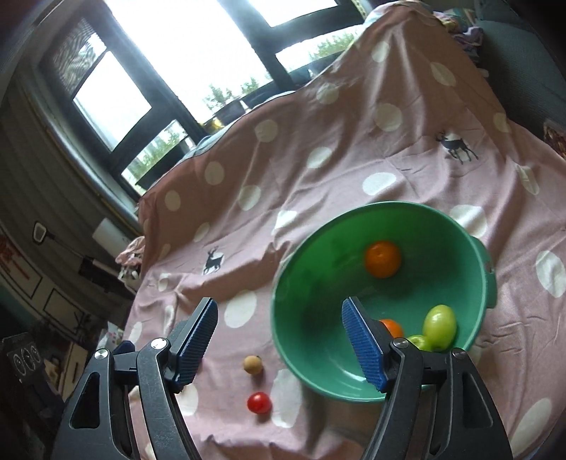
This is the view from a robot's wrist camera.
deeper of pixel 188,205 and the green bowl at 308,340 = Pixel 188,205
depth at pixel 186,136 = 113 cm
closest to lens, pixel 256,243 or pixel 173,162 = Pixel 256,243
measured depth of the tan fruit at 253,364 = 24 cm
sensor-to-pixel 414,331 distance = 19 cm
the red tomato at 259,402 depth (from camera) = 20 cm
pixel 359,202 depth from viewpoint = 36 cm
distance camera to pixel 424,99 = 32 cm
